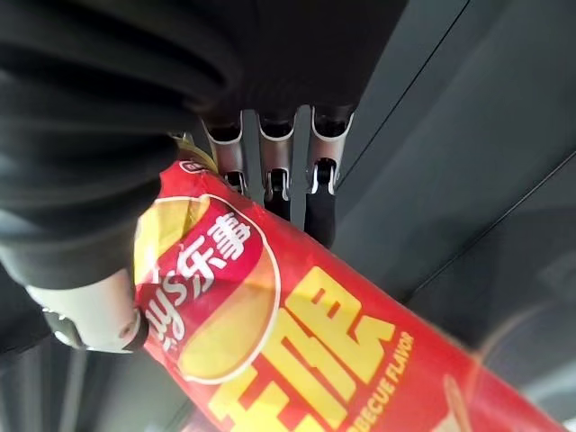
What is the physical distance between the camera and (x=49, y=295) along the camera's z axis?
0.218 ft

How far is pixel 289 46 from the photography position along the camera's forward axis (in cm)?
6.3

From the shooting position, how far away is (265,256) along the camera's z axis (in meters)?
0.09

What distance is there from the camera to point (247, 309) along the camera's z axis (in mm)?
85

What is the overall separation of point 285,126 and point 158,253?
0.07m

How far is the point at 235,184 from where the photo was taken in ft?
0.41

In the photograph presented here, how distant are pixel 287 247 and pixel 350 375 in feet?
0.14

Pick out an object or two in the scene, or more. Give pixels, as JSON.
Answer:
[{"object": "red can", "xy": [297, 351]}]

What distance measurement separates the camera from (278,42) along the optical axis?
6.1cm

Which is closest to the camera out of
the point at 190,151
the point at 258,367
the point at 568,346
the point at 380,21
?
the point at 380,21

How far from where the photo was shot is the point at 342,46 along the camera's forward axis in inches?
2.61

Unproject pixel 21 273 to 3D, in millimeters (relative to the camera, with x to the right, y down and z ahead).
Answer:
(-55, 9, 61)

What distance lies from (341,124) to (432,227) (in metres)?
0.39

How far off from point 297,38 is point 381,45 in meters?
0.02

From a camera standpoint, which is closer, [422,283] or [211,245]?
[211,245]

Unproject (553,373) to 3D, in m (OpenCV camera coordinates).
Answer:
(0.271, 0.139, 0.271)

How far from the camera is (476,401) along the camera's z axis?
0.252ft

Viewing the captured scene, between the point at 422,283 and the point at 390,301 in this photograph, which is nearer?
the point at 390,301
